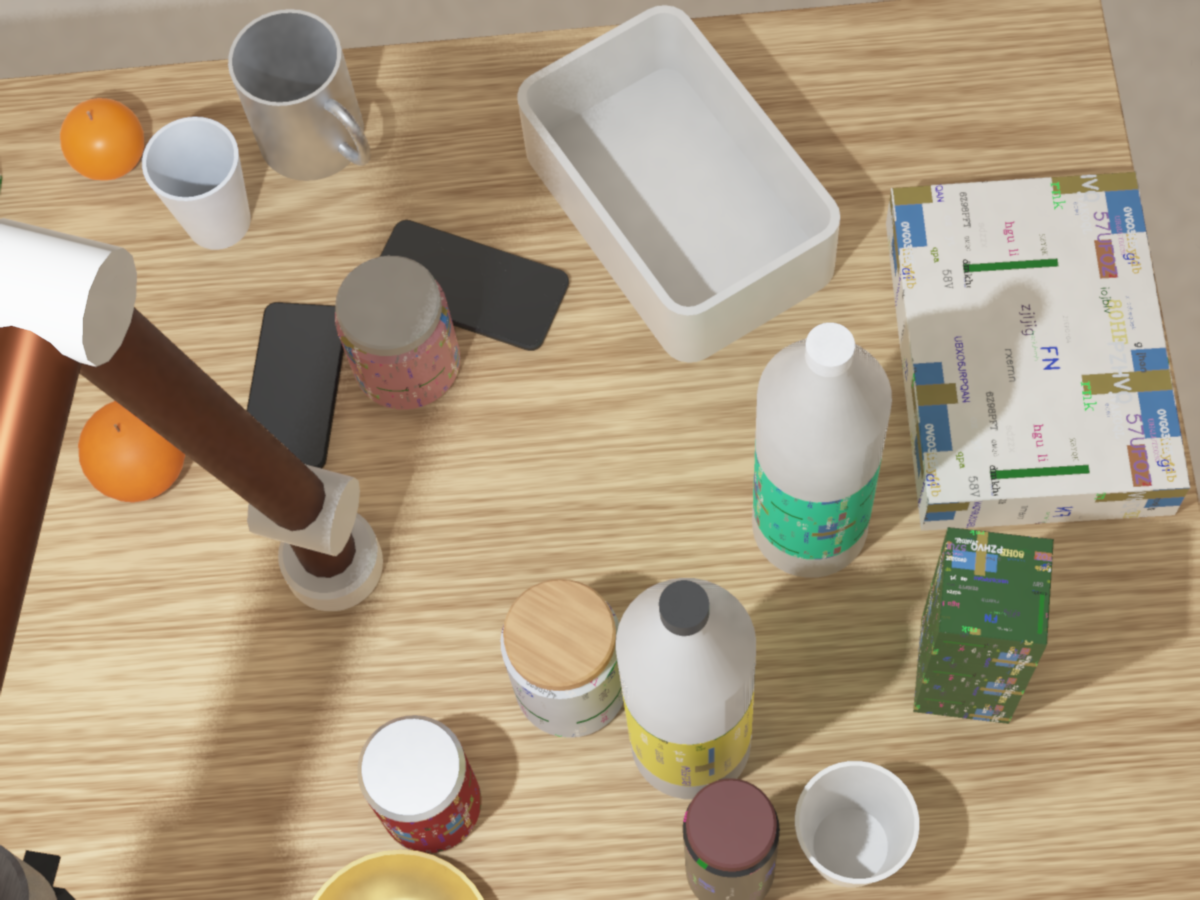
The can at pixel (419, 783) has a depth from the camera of 1.38 m.
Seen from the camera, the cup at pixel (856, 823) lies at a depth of 1.46 m.
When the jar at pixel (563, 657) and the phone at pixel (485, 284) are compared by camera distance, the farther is the phone.
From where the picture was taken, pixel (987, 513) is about 1.52 m away.
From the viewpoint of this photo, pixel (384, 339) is 1.52 m away.
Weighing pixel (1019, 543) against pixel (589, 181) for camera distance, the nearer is pixel (1019, 543).
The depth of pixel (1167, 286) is 2.32 m.
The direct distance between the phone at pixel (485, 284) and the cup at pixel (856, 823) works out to 0.52 m.
